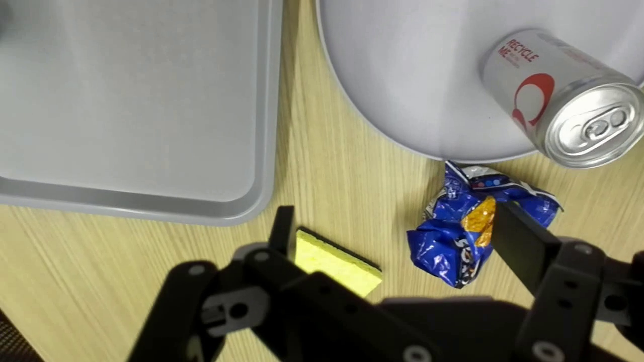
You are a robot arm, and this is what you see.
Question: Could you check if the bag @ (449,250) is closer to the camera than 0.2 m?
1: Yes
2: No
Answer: 2

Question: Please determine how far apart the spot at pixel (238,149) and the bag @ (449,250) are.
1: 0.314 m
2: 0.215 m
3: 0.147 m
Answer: 2

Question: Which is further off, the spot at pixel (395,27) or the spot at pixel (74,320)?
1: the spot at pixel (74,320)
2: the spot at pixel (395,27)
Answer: 1

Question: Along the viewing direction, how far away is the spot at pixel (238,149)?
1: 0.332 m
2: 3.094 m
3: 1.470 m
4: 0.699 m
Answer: 1

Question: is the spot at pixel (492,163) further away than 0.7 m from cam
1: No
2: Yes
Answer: 1

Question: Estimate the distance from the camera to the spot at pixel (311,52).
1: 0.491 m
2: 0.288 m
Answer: 2

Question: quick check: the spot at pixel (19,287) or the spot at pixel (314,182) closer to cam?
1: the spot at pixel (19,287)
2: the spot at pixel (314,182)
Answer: 2

